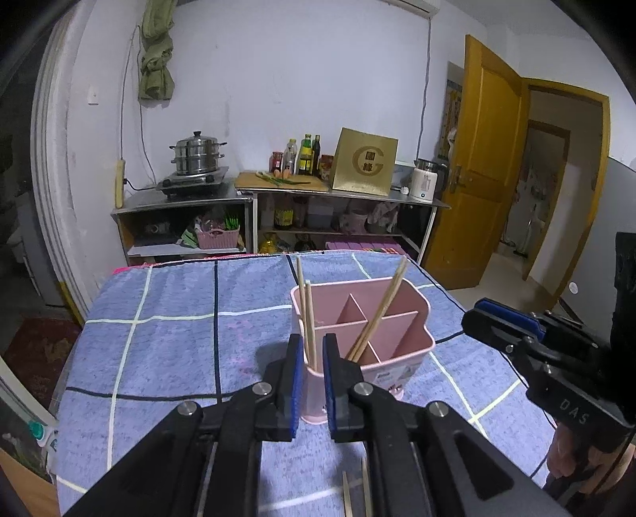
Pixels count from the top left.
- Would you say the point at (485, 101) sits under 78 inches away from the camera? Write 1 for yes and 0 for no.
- 1
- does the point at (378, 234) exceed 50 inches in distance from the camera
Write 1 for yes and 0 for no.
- 1
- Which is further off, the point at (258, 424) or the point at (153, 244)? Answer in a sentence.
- Measured from the camera, the farther of the point at (258, 424) and the point at (153, 244) is the point at (153, 244).
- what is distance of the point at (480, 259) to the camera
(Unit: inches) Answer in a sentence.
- The range from the camera to the point at (480, 259) is 69.1 inches.
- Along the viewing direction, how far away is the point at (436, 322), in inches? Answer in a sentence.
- Seen from the camera, the point at (436, 322) lies at a depth of 17.0 inches.
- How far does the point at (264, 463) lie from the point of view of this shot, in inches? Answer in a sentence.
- The point at (264, 463) has a depth from the camera of 8.1 inches.
